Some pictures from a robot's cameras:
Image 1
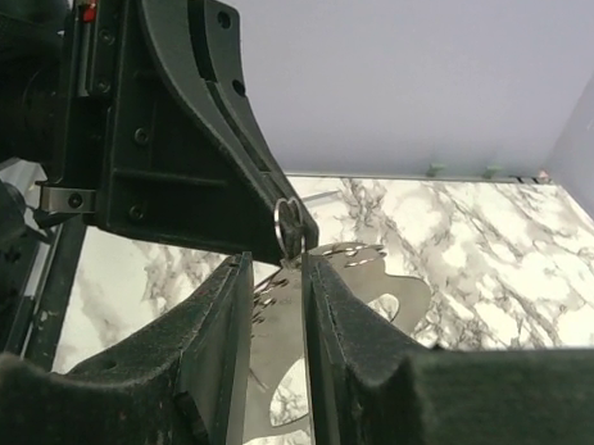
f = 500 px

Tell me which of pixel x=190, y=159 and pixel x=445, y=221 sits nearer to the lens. The nearer one is pixel x=190, y=159.
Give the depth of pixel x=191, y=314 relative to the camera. That's 97 millimeters.
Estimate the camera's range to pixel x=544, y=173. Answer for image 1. 862 millimeters or so.
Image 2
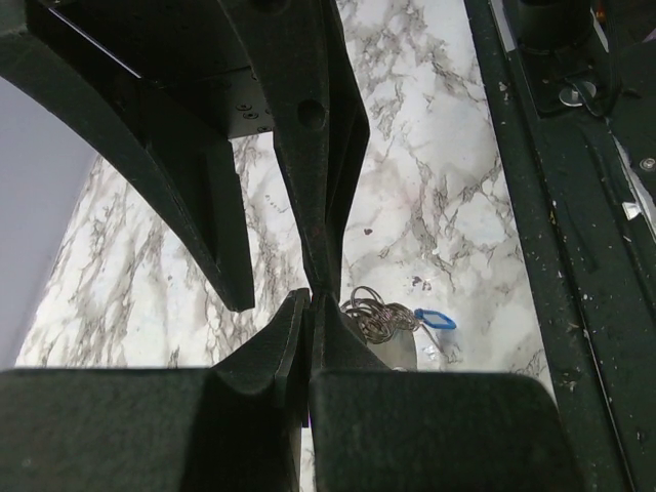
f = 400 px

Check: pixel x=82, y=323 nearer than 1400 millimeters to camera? Yes
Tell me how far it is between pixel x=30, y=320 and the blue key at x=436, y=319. roughly 635 millimeters
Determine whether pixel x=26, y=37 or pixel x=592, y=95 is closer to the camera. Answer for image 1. Pixel x=26, y=37 is closest.
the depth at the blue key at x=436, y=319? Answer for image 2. That's 337 millimeters.
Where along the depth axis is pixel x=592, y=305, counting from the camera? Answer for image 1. Estimated at 602 millimeters.
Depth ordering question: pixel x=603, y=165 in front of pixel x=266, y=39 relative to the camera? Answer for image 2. No
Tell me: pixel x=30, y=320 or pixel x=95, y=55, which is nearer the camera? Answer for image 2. Pixel x=95, y=55, it seems.
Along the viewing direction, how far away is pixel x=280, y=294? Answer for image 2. Estimated at 432 millimeters.
